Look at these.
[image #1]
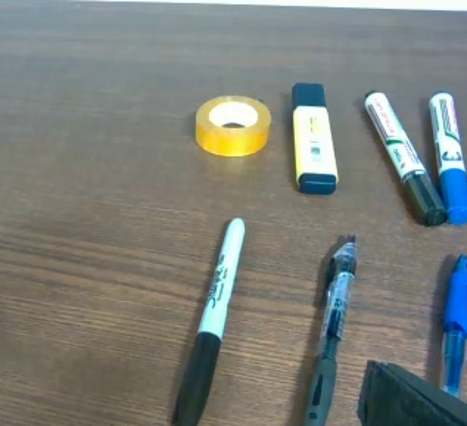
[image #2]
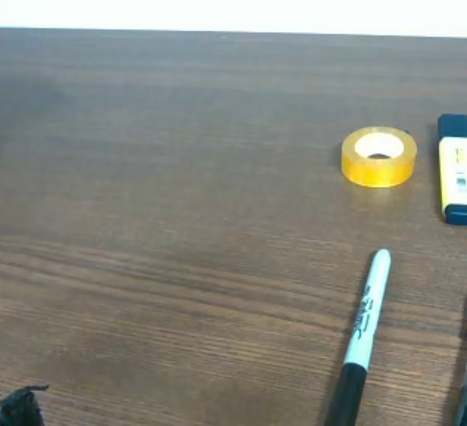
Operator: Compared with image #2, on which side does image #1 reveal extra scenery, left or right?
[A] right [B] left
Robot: A
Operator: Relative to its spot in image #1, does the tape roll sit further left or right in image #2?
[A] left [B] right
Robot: B
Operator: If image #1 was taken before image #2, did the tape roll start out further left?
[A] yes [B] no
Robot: A
